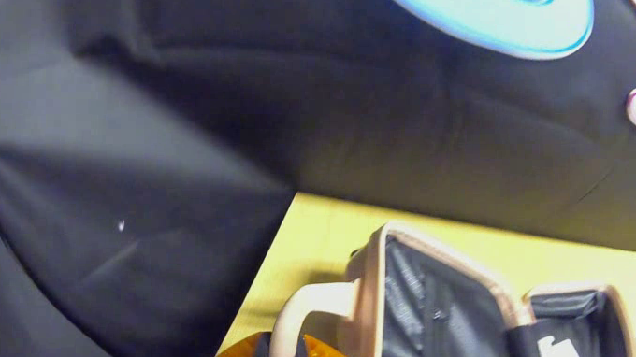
<question>depth from camera for pixel (416,26)
(A) 44.1 centimeters
(B) 25.2 centimeters</question>
<answer>B</answer>
<question>how far between pixel (354,121) and pixel (217,60)
(A) 38.7 centimeters
(B) 17.8 centimeters</question>
<answer>B</answer>
<question>What's the camera depth reading for pixel (117,146)?
(A) 20.1 centimeters
(B) 36.9 centimeters</question>
<answer>B</answer>
<question>Judging from the image, how far is pixel (151,139) from pixel (210,95)?
(A) 18.1 centimeters
(B) 27.0 centimeters
(C) 40.3 centimeters
(D) 12.1 centimeters</question>
<answer>D</answer>
<question>Depth reading at pixel (512,71)?
(A) 25.7 centimeters
(B) 17.3 centimeters
(C) 38.2 centimeters
(D) 11.7 centimeters</question>
<answer>A</answer>
<question>What is the depth value of pixel (210,95)?
(A) 63.0 centimeters
(B) 34.7 centimeters</question>
<answer>B</answer>
<question>What's the z-distance of pixel (151,139) from the camera?
(A) 38.1 centimeters
(B) 136.8 centimeters
(C) 58.3 centimeters
(D) 89.3 centimeters</question>
<answer>A</answer>
<question>What is the distance between the camera and pixel (217,60)?
(A) 195.4 centimeters
(B) 57.2 centimeters
(C) 105.7 centimeters
(D) 31.0 centimeters</question>
<answer>D</answer>
